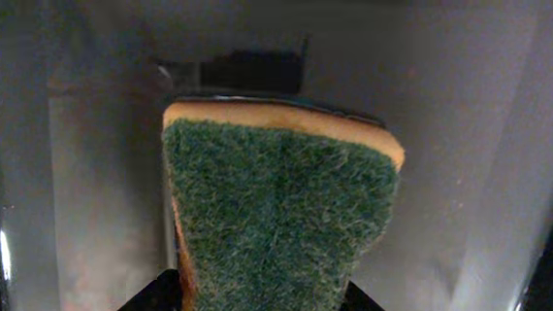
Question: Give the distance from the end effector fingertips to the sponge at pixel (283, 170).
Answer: 4.3 cm.

